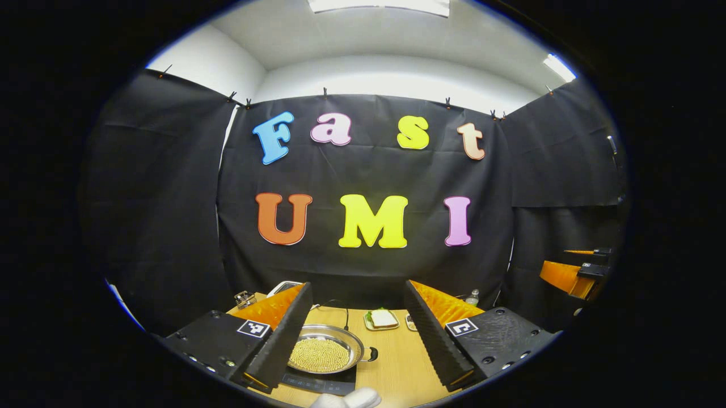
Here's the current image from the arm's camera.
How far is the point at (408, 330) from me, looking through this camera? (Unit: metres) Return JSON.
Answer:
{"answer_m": 0.561}
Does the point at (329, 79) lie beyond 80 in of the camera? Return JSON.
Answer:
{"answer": false}
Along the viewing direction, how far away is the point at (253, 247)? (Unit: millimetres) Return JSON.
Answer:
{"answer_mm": 822}
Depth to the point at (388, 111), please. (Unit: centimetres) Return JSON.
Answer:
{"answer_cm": 89.7}
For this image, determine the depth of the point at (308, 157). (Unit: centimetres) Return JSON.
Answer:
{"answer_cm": 87.5}
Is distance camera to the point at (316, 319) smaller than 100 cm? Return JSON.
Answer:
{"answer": true}
